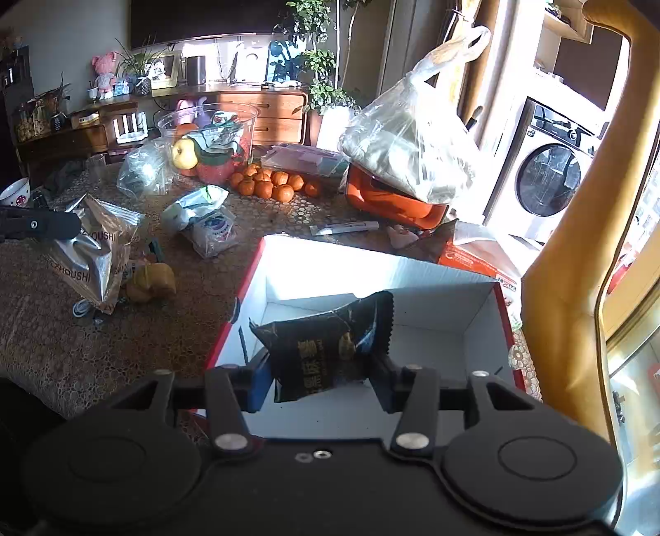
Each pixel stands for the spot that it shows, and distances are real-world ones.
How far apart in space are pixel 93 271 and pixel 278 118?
166.9cm

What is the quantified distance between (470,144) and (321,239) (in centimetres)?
29.2

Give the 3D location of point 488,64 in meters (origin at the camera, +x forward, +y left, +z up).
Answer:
(1.003, -0.768, 1.006)

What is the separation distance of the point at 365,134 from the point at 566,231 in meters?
0.42

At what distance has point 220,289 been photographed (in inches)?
16.35

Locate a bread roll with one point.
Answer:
(151, 280)

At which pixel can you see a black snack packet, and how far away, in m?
(325,351), 0.129 m

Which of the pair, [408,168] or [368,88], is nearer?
[408,168]

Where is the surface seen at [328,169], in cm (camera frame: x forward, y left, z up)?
(61.0, -1.2, 23.2)

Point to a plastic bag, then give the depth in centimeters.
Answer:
(412, 141), 42.8 centimeters

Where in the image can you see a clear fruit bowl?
(206,136)

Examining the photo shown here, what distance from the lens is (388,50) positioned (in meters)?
1.28

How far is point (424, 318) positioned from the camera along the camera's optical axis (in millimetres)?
382

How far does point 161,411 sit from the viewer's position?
64mm

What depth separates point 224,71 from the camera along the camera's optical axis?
161.3cm

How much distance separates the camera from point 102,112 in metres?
1.50

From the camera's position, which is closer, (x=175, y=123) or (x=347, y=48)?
(x=175, y=123)

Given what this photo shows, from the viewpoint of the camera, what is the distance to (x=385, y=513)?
38 mm

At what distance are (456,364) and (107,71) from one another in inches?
102.24

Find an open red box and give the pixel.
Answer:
(433, 330)

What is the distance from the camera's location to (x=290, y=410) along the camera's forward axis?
0.995ft

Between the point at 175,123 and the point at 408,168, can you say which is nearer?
the point at 408,168

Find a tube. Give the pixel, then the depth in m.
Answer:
(344, 228), 0.530 m
